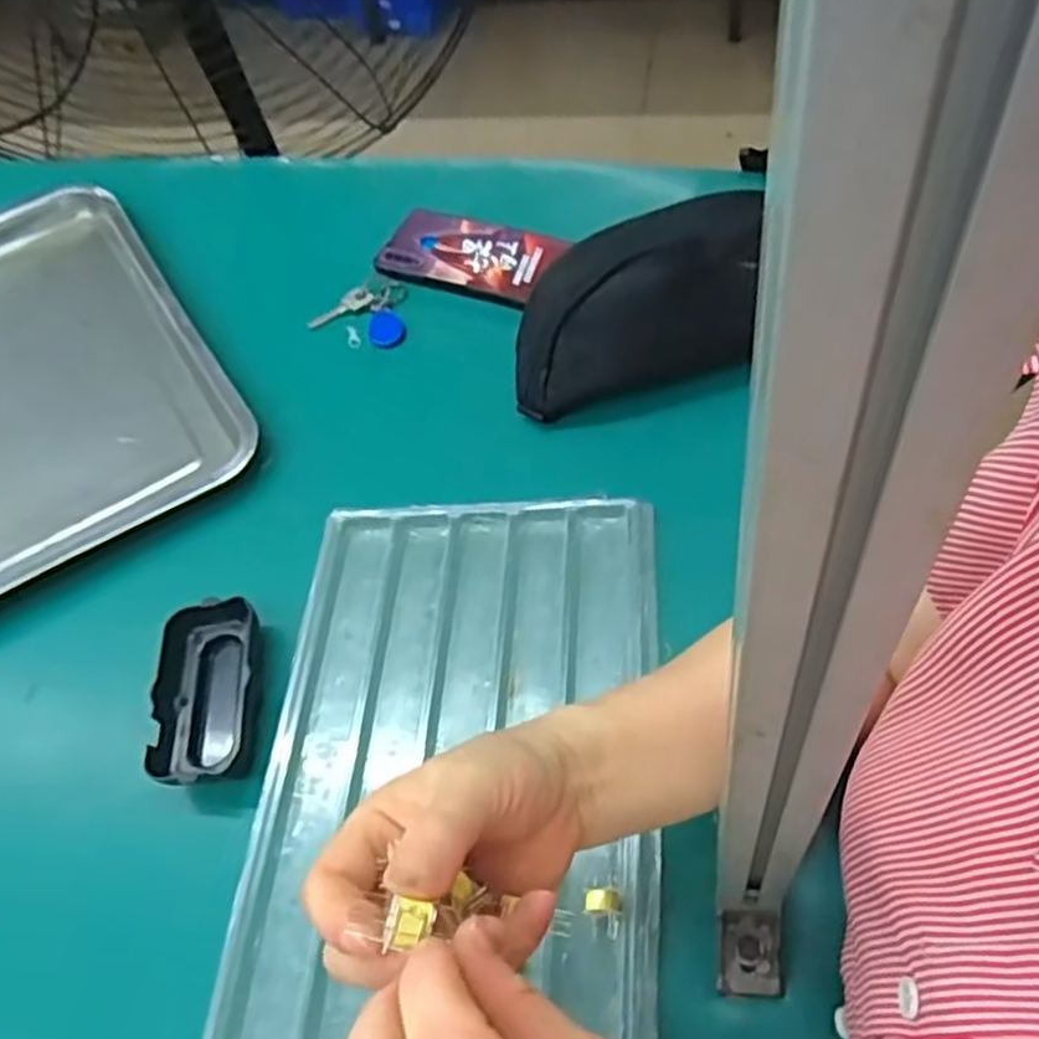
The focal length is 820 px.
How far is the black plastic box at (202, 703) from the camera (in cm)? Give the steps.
Edges: (215, 601), (196, 784)
True span ≈ 10.7 cm
Span in pixels = √((215 - 196)² + (784 - 601)²) = 184 px
Depth = focal length · true span / span in pixels = 820 · 10.7 / 184 = 47.7 cm
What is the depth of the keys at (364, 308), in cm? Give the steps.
Edges: (308, 322), (404, 322)
True span ≈ 7.4 cm
Span in pixels = 404 - 308 = 96 px
Depth = focal length · true span / span in pixels = 820 · 7.4 / 96 = 63.2 cm
